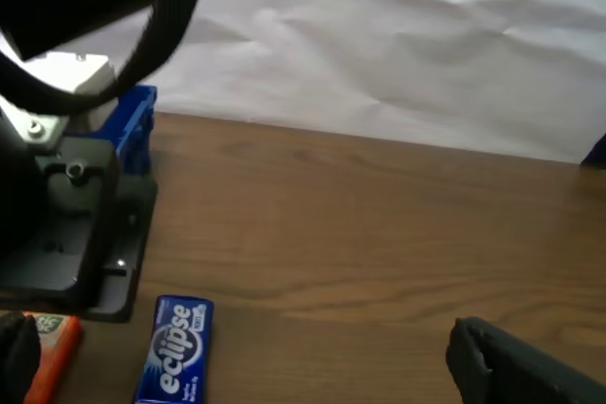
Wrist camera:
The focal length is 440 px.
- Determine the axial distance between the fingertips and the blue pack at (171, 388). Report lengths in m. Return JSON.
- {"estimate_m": 0.085}
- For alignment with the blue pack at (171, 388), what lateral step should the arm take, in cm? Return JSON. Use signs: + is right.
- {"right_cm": -4.4}
